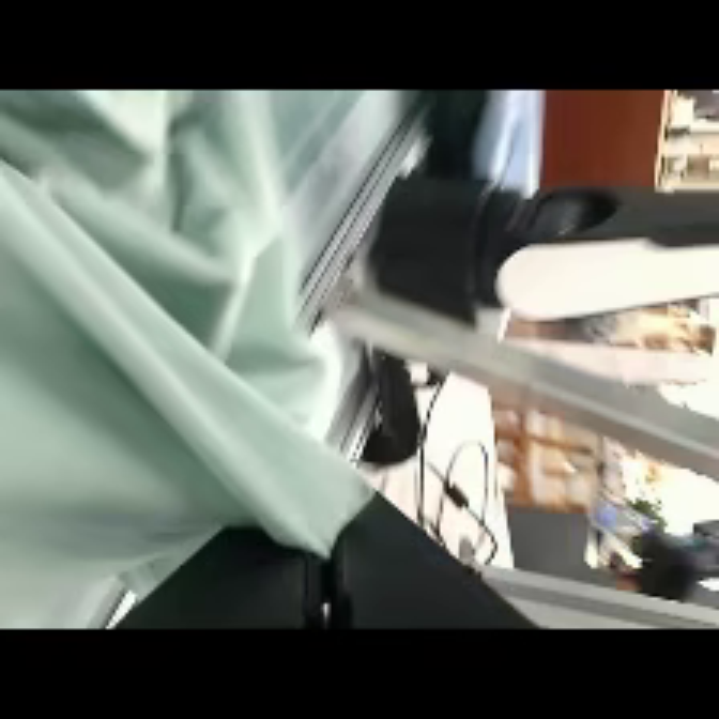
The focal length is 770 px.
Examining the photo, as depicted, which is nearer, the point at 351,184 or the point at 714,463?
the point at 714,463

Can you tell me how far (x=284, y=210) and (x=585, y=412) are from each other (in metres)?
0.198

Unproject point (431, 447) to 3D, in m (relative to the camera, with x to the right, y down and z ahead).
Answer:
(0.104, 0.081, 0.825)

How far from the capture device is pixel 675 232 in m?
0.464

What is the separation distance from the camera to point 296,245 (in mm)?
458

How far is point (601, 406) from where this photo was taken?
0.406 meters

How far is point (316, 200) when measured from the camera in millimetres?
471

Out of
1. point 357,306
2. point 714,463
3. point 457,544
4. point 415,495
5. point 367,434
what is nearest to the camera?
point 714,463

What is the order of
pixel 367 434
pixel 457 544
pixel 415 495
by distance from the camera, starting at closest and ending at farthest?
pixel 367 434
pixel 415 495
pixel 457 544

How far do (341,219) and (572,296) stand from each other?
15.9 cm

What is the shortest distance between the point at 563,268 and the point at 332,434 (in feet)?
0.645

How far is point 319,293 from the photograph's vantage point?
1.573 ft

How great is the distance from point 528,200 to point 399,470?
0.995 ft

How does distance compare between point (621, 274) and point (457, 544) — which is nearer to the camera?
point (621, 274)

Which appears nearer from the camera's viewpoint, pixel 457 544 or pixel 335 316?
pixel 335 316

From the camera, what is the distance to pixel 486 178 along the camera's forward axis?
590 mm

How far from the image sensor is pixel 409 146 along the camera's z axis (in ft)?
1.872

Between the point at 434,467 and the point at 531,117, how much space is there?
392 millimetres

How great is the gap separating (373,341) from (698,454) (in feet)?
0.616

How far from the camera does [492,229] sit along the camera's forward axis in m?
0.505

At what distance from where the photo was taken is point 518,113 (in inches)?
23.00

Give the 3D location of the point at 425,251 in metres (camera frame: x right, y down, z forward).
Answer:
(0.061, -0.081, 0.518)

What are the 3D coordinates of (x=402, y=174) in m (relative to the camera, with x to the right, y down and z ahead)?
(0.049, -0.142, 0.555)
